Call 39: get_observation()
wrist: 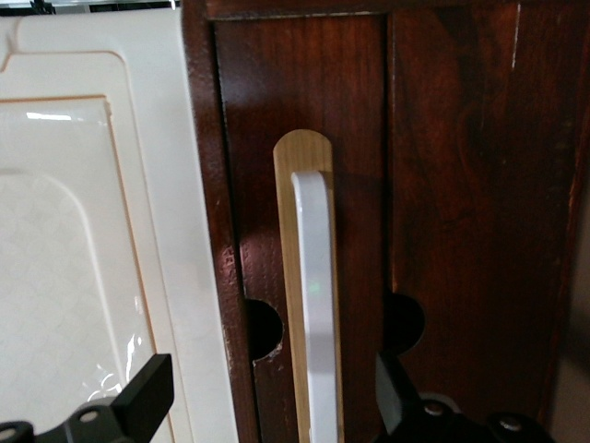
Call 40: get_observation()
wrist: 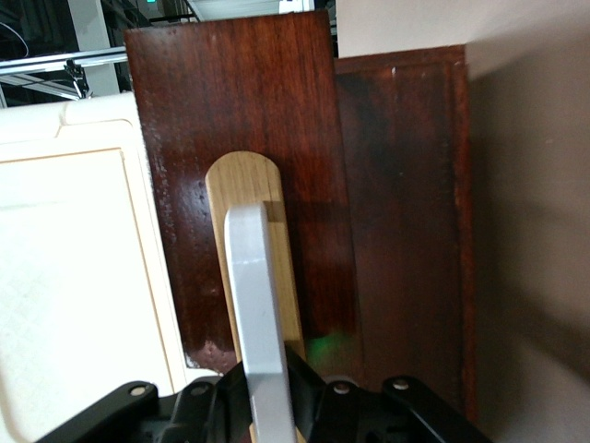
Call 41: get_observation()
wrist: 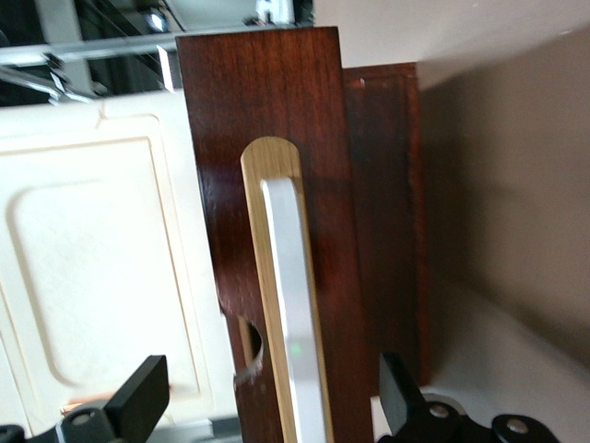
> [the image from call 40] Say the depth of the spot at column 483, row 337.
Maybe 0.27 metres.
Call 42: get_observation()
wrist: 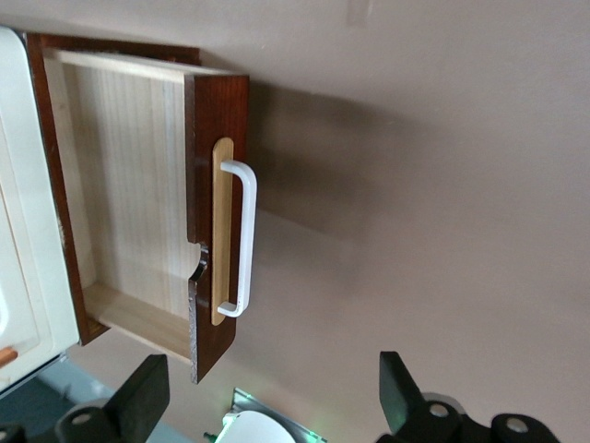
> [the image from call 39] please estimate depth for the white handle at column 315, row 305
It's 0.17 metres away.
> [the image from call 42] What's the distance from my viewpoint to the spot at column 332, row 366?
It's roughly 0.55 metres from the lens.
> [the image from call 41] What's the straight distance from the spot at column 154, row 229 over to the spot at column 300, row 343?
roughly 0.22 metres
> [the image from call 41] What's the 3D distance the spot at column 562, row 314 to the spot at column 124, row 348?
It comes to 0.36 metres.
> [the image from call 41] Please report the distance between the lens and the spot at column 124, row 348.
Its depth is about 0.36 metres.
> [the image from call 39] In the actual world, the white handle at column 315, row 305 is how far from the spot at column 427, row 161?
0.09 metres or so.
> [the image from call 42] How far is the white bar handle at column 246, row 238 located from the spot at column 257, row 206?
Around 0.17 metres.
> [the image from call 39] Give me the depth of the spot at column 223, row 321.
0.20 metres, roughly.
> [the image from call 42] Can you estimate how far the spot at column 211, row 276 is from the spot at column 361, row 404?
About 0.36 metres apart.
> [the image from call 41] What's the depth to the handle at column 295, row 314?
It's about 0.16 metres away.
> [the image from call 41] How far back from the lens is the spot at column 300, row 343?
The camera is 0.17 metres from the spot at column 300, row 343.
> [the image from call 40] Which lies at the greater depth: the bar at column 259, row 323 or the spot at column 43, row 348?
The spot at column 43, row 348 is further.
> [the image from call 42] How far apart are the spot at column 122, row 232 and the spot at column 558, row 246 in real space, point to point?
~0.49 metres
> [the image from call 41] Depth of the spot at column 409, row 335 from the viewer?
Its depth is about 0.38 metres.
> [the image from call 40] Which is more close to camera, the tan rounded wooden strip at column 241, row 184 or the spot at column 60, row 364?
Going with the tan rounded wooden strip at column 241, row 184.
